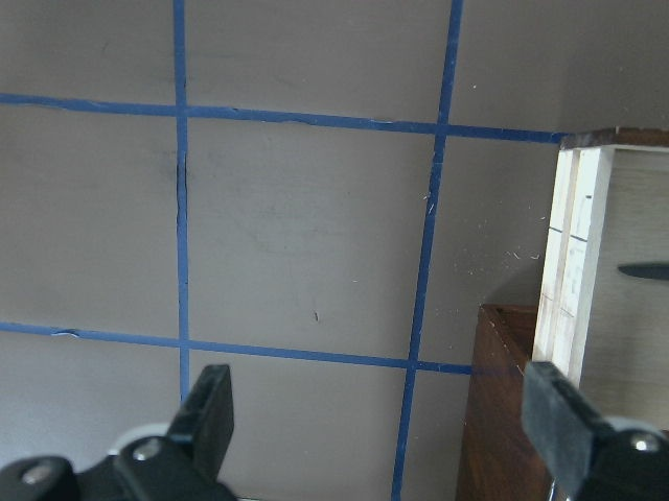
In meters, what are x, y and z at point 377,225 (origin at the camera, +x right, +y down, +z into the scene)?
(0.033, -0.022, 0.465)

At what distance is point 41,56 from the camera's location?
441 millimetres

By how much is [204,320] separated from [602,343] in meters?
0.361

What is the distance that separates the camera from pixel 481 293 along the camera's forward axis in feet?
1.563

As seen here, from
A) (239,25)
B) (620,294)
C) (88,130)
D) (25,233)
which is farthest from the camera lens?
(25,233)

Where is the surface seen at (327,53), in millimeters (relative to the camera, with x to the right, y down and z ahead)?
(-13, -171, 428)

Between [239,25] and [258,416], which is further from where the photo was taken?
[258,416]

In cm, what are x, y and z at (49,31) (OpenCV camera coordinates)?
(-26.3, -19.5, 43.5)

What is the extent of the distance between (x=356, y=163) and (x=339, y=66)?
0.283 ft

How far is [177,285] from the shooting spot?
49.1 centimetres

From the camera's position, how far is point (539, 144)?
43.8 centimetres

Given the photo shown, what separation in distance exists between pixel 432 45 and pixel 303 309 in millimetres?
273

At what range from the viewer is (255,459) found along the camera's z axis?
539mm

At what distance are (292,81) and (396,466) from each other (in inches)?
16.17

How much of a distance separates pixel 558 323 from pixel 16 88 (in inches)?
19.83

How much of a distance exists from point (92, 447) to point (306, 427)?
24.6cm

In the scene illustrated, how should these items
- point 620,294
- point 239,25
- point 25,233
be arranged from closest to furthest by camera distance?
point 620,294 < point 239,25 < point 25,233

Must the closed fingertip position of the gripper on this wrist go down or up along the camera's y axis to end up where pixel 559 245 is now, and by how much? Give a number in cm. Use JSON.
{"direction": "up", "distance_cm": 4.1}

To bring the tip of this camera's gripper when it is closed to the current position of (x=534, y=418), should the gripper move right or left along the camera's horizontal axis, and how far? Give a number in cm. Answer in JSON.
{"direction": "right", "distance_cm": 4.1}

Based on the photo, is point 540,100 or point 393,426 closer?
point 540,100

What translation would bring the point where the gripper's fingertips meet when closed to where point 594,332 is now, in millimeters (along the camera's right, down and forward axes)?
(170, 22, 193)

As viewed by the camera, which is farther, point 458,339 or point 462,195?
point 458,339

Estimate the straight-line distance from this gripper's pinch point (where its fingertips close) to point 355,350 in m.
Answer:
0.346

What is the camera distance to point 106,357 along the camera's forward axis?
1.695 feet

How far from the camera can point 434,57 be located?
0.425m

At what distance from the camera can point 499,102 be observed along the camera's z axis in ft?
1.415

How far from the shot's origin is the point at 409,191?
0.455m
